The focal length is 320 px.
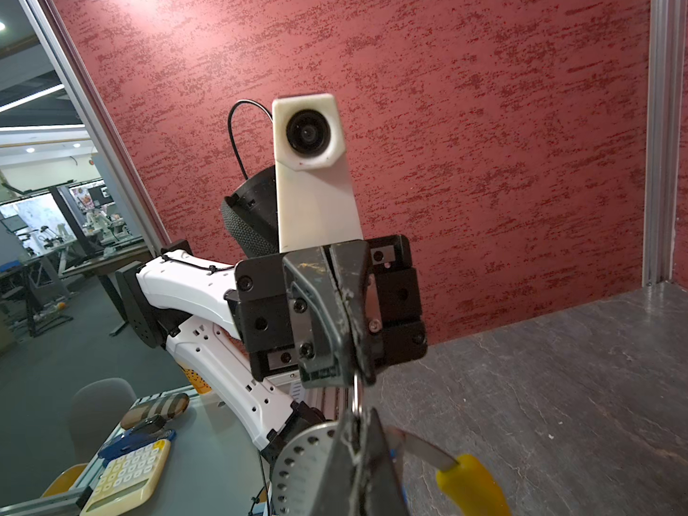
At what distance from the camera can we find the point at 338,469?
0.235ft

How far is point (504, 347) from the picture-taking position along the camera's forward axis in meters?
0.641

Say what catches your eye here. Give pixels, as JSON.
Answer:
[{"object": "keyring", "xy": [357, 394]}]

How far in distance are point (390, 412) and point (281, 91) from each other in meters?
0.594

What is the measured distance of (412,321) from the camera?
182mm

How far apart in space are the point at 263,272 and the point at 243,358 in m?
0.339

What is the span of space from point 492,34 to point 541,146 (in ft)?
0.716

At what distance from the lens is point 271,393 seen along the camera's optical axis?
1.499 feet

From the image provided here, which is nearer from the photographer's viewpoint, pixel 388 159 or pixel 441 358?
pixel 388 159

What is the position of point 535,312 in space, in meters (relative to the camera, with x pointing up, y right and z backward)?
(-0.121, 0.454, -0.746)

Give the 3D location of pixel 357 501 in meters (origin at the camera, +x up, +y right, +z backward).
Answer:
(-0.046, 0.003, -0.066)

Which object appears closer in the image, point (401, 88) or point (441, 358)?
point (401, 88)

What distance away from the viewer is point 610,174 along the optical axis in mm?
628

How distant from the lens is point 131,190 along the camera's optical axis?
25.12 inches

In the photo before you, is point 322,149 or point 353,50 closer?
point 322,149

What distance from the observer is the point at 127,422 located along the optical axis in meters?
0.756

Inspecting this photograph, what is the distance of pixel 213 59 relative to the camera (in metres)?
0.572

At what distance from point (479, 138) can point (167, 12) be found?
0.600 metres
